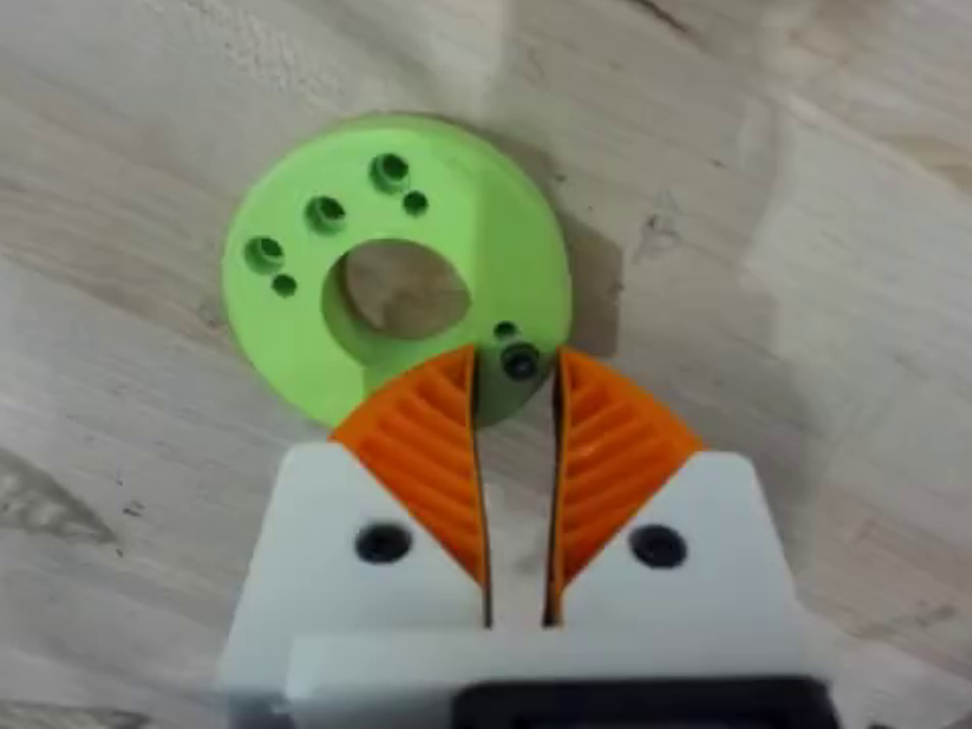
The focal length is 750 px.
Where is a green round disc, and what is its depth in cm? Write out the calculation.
Location: (397, 178)
Endpoints: (223, 270), (566, 270)
Size in pixels = 566 - 223 = 343 px
Real size: about 9.0 cm
Distance from the camera = focal length * real size / size in pixels = 750 * 9.0 / 343 = 19.7 cm
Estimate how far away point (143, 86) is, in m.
0.18
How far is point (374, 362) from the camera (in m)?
0.21
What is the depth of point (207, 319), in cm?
21.2
